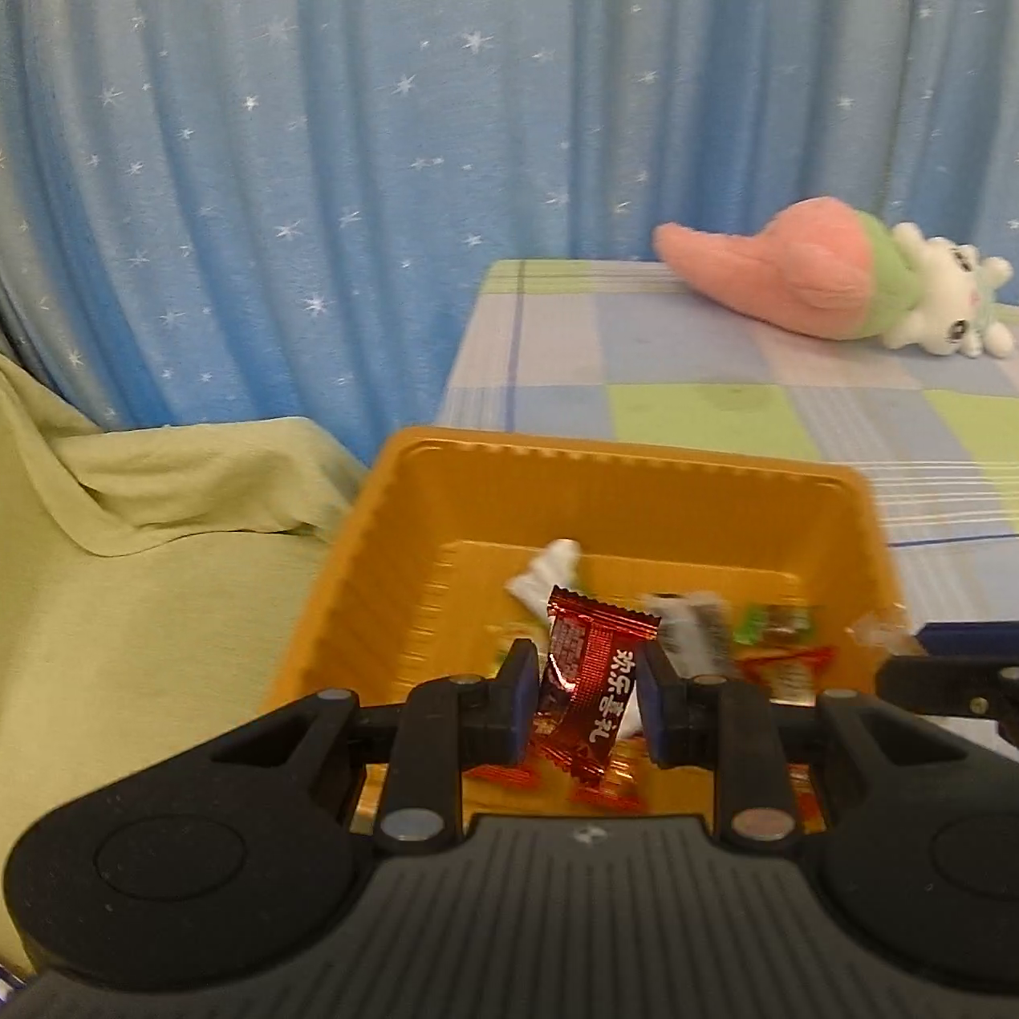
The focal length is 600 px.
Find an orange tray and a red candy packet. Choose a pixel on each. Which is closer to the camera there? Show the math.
Orange tray: at (477, 514), depth ≈ 34.6 cm
Red candy packet: at (593, 691), depth ≈ 15.5 cm
Comparison: 15.5 < 34.6
Closer: red candy packet
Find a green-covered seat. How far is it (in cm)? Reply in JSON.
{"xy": [123, 562], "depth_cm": 73.8}
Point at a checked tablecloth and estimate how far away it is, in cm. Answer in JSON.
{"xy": [1006, 434], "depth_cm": 44.6}
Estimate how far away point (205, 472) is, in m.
0.708
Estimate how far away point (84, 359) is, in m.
0.692
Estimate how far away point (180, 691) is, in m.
0.604
